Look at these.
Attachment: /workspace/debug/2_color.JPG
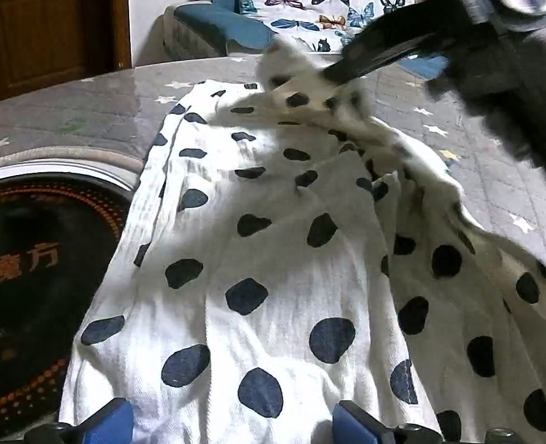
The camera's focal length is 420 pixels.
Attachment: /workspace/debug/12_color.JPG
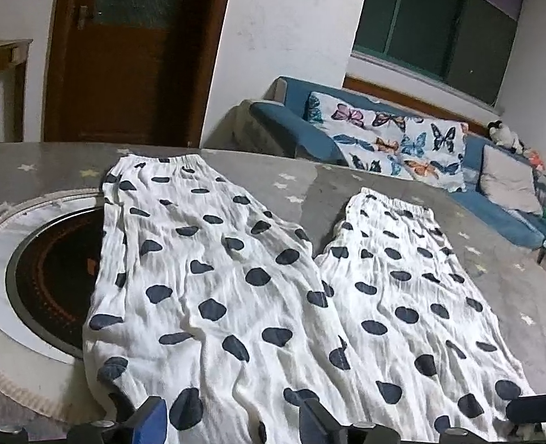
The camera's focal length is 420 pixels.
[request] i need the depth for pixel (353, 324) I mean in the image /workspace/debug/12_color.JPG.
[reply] 287 millimetres.
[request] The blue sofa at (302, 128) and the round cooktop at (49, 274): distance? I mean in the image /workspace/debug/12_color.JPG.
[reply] Around 1510 millimetres, point to point.
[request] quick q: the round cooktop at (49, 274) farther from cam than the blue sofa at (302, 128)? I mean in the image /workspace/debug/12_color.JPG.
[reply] No.
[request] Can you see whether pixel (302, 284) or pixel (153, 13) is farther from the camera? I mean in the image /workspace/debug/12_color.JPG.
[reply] The more distant is pixel (153, 13).
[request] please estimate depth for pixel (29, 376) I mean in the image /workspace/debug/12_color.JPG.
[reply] The depth is 187 millimetres.
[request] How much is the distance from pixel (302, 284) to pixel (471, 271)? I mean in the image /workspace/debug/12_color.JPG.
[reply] They're about 275 millimetres apart.
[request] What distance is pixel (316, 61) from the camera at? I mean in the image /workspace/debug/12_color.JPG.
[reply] Somewhere near 2286 millimetres.
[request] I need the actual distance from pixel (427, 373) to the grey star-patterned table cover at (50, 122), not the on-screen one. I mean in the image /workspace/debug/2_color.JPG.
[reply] ~380 millimetres
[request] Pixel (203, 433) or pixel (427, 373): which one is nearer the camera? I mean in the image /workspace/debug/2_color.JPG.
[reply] Pixel (203, 433) is closer.
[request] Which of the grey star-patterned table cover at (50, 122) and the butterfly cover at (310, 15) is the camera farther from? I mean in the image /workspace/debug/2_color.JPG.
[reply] It's the butterfly cover.
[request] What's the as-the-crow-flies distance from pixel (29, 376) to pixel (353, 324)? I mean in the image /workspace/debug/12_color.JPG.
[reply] About 212 millimetres, straight-line.
